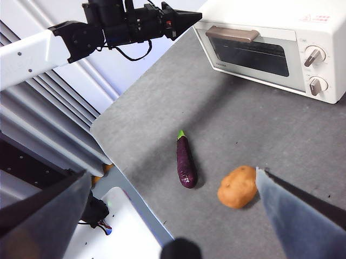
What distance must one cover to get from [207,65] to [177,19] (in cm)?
32.5

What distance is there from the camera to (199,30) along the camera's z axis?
2.103ft

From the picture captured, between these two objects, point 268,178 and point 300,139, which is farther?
point 300,139

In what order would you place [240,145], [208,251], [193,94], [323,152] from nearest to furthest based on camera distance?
1. [208,251]
2. [323,152]
3. [240,145]
4. [193,94]

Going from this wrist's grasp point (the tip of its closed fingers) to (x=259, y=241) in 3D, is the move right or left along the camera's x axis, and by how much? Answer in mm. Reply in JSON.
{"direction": "right", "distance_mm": 18}

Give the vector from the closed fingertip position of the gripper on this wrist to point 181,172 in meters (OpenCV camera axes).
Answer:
(0.009, 0.074, 0.422)

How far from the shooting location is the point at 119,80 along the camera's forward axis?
1.601 meters

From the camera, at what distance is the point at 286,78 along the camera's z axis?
0.538m

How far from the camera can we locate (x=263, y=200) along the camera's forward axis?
0.365ft

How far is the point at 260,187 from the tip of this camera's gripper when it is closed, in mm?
44

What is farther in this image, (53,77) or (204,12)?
(53,77)

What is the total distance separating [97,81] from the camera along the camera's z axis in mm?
1525

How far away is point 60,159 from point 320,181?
1.608 m

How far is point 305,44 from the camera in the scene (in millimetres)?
426

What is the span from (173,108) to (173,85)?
0.116 metres

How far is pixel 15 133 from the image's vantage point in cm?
142.8

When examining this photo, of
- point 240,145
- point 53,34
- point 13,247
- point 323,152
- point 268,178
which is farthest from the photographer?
point 240,145

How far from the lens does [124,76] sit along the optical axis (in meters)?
1.610

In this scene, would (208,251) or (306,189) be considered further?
(306,189)

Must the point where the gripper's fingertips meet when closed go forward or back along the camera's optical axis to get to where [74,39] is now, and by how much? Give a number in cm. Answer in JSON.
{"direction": "forward", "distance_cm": 27.4}

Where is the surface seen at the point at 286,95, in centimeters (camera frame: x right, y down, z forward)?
(26.5, -8.1, 59.3)

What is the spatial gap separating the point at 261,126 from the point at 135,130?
0.397 metres

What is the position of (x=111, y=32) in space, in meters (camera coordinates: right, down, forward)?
(-0.120, -0.176, 0.448)

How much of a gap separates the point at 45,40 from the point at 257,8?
40.6 centimetres

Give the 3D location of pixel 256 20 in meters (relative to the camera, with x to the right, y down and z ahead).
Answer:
(0.155, -0.212, 0.481)

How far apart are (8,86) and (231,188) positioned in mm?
418

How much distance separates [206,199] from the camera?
0.311ft
